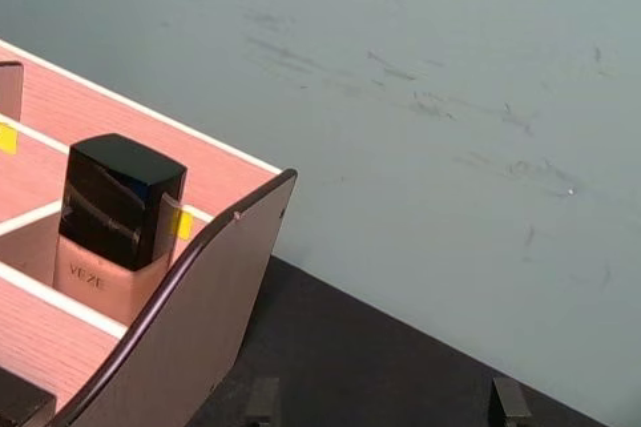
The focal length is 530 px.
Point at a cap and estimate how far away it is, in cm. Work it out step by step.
Location: (123, 189)
Endpoints: (111, 261), (131, 140)
Size in pixels = √((131 − 111)² + (261 − 140)²) = 123 px
Real size ≈ 4.8 cm
Depth = focal length × real size / size in pixels = 530 × 4.8 / 123 = 20.7 cm
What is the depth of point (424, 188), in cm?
40.9
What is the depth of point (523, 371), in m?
0.435
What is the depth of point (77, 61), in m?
0.466
